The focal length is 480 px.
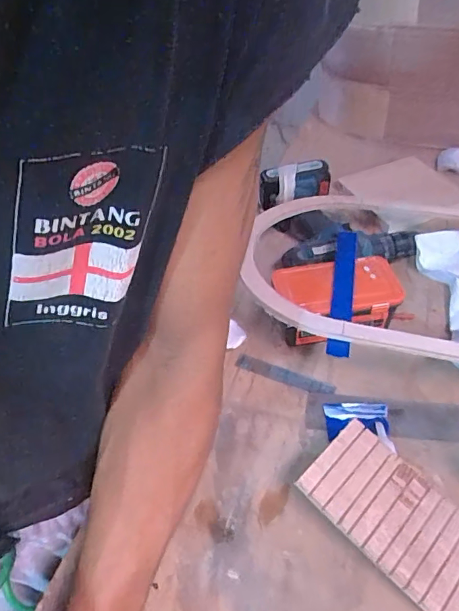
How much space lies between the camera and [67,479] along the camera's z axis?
0.407 meters

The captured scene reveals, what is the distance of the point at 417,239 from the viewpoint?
68.0 centimetres

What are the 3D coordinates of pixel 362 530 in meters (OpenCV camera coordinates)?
(0.115, 0.194, 0.414)

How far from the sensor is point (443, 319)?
1.986 ft

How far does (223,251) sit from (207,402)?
0.116m

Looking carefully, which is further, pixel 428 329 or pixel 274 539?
pixel 428 329

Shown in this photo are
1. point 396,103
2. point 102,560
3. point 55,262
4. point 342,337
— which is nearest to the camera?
point 55,262

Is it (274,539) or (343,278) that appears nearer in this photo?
(274,539)

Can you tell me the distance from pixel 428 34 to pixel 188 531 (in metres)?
0.859

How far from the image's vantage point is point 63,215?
0.752ft

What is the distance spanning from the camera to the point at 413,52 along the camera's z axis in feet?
2.725

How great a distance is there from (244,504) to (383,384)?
20.7 centimetres

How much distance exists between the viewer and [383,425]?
500 millimetres

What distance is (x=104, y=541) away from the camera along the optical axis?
0.340 metres

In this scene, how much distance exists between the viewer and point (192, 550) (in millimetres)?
438

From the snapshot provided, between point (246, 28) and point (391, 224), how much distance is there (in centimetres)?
56.0

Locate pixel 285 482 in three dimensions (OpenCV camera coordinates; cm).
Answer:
(5.5, 17.6, 47.8)

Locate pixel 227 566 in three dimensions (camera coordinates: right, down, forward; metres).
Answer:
(-0.001, 0.231, 0.426)

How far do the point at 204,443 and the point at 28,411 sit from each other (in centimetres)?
12.5

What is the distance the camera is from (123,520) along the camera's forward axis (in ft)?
1.118

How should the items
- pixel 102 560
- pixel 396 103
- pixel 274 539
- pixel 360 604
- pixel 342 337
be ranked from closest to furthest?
1. pixel 102 560
2. pixel 360 604
3. pixel 274 539
4. pixel 342 337
5. pixel 396 103

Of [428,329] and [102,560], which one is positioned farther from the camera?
[428,329]

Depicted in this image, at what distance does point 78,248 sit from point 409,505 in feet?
1.184
